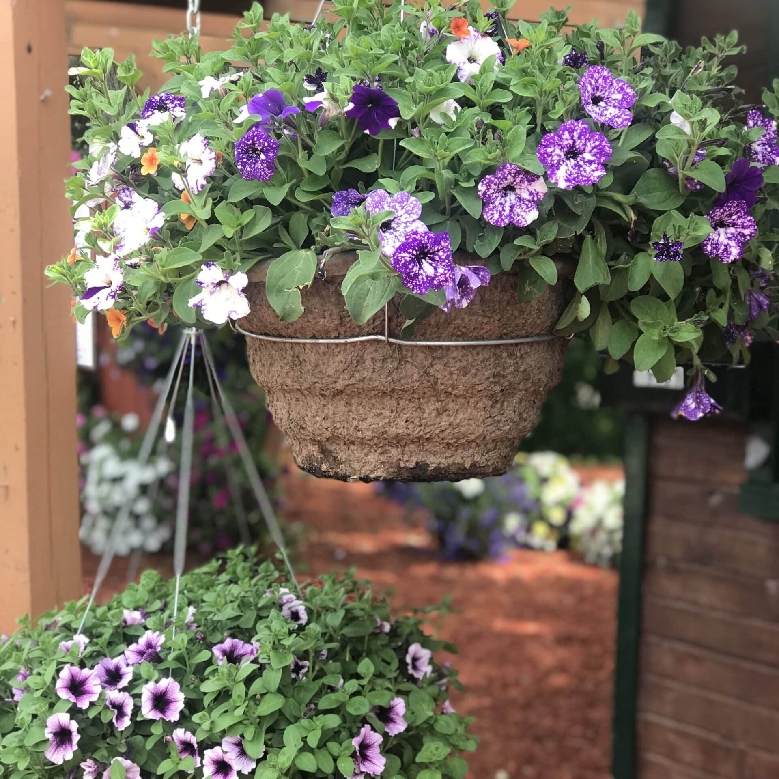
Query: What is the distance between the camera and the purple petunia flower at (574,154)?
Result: 1117 mm
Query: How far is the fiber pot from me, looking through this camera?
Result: 1212 mm
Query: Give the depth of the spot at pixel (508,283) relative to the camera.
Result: 1194 mm
